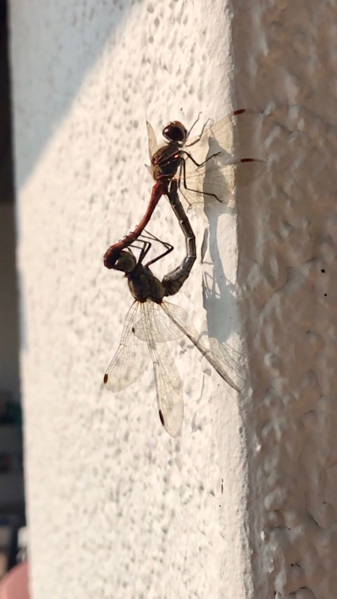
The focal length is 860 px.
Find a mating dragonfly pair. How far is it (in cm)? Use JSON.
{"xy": [151, 292], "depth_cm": 17.2}
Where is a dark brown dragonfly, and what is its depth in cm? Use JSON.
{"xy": [157, 333], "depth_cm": 18.1}
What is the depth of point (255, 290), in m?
0.150
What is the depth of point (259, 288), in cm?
15.0
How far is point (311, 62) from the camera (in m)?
0.150
